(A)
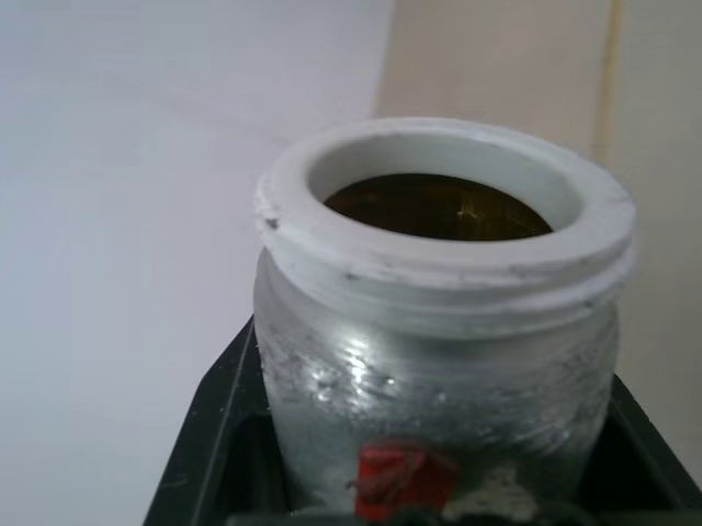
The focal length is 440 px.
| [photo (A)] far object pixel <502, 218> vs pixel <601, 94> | pixel <601, 94> |
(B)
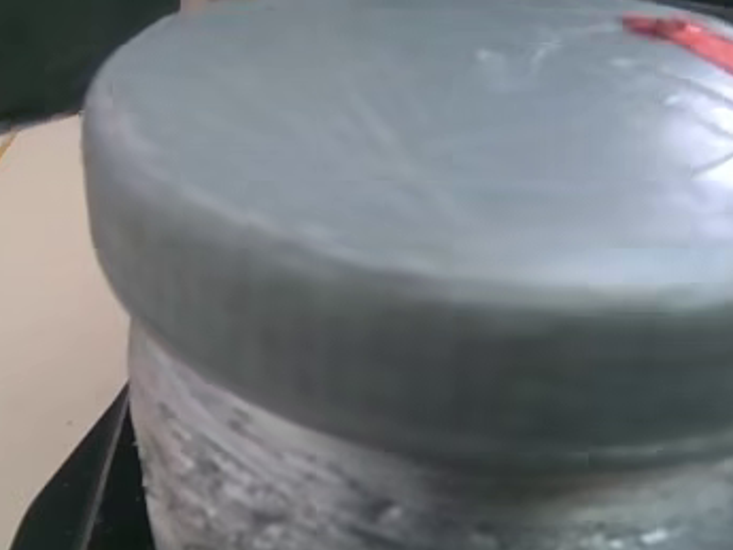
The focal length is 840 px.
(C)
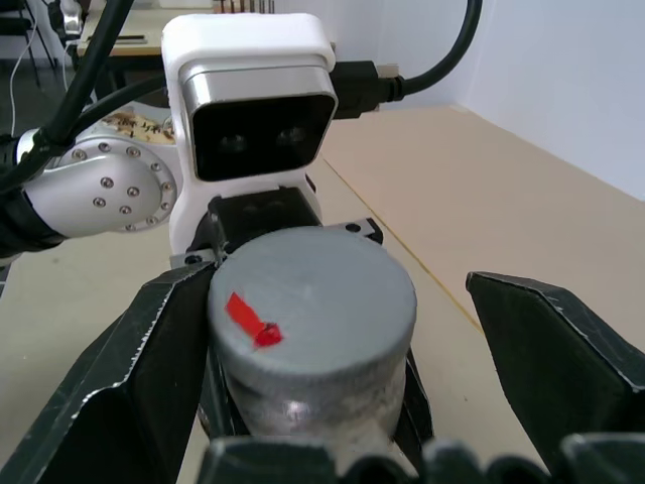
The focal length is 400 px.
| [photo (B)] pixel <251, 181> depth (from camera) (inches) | 2.1 |
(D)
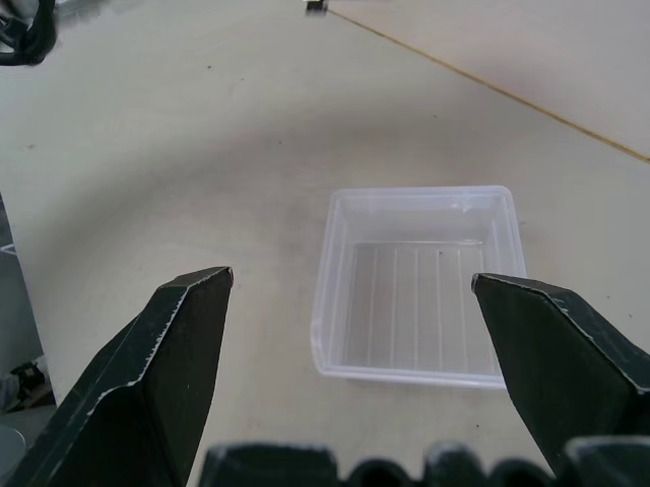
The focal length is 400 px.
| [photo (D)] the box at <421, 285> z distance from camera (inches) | 9.4 |
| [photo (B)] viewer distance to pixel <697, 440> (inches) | 2.1 |
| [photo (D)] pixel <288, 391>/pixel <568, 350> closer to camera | pixel <568, 350> |
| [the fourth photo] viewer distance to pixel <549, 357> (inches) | 2.9 |
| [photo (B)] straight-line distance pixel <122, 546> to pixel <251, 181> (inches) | 1.2 |
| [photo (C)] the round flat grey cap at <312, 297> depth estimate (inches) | 3.4 |
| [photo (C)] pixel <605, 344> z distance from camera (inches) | 2.4 |
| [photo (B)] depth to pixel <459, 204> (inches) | 2.1 |
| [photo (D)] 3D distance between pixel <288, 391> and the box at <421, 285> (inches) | 3.8 |
